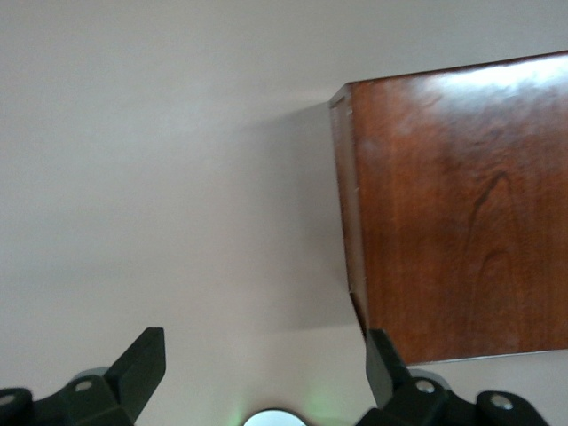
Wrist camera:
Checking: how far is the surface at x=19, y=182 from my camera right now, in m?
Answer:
0.608 meters
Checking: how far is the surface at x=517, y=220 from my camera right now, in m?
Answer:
0.381 meters
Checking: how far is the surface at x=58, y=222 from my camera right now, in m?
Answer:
0.623 meters
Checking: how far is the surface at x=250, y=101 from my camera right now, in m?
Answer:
0.565 meters
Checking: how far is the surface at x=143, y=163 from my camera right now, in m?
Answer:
0.594 meters
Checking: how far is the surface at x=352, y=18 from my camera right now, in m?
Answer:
0.531 meters
